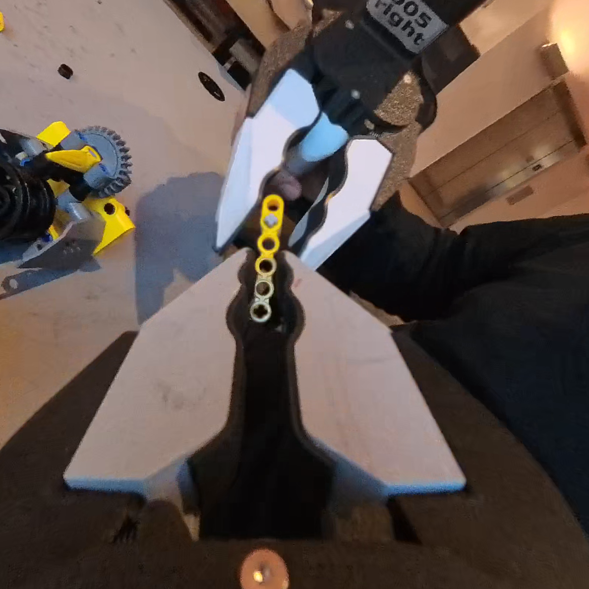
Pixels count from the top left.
(1) Check if pixel (516, 285) is closer to camera than pixel (106, 295). (yes/no)
Solution: No.
(2) Check if pixel (578, 314) is closer to camera than pixel (185, 392). (yes/no)
Solution: No.
(3) Check if pixel (402, 437) is closer to camera than pixel (517, 59). (yes/no)
Solution: Yes.
